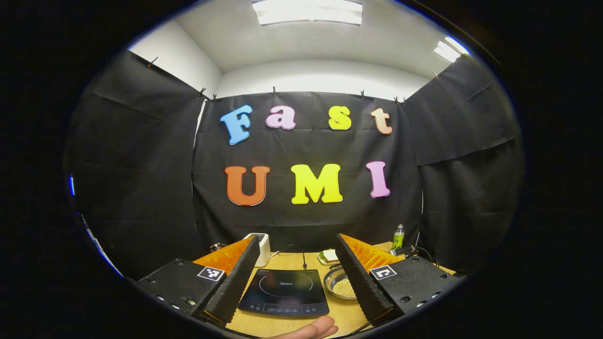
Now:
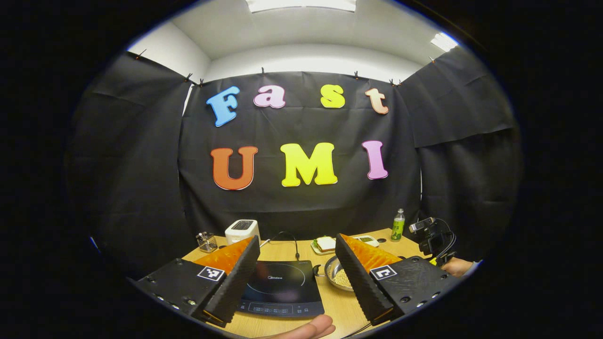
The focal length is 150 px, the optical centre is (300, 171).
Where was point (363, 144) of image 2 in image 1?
[367, 165]
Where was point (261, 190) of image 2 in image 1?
[272, 206]
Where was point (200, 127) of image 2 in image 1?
[214, 144]
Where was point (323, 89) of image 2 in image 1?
[331, 110]
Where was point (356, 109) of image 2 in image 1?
[361, 130]
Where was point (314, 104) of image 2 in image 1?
[323, 126]
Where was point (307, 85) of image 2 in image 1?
[316, 107]
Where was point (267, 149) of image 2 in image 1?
[278, 169]
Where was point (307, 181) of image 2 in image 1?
[315, 200]
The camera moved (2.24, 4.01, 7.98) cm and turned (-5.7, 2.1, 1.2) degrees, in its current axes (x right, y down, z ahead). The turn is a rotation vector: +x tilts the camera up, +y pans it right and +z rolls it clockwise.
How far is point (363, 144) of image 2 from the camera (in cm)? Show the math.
Same point in image 1: (367, 165)
Lens distortion: too large to triangulate
Depth by eye ≈ 93.6 cm
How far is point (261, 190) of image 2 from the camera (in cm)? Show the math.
Same point in image 1: (272, 206)
Lens distortion: too large to triangulate
Depth by eye ≈ 87.1 cm
